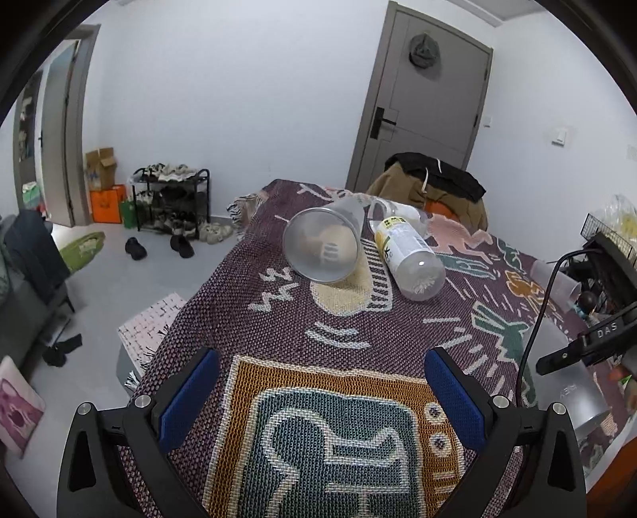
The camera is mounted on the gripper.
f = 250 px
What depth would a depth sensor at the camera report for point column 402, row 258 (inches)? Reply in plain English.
The depth is 11.1 inches.
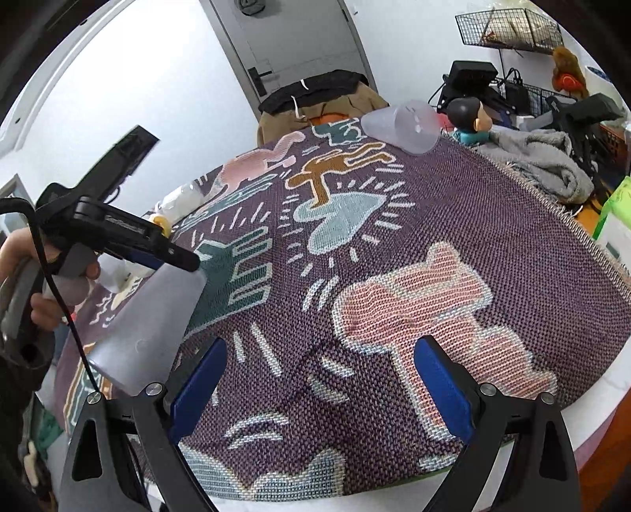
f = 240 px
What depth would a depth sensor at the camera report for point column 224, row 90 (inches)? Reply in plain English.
The depth is 48.8 inches.
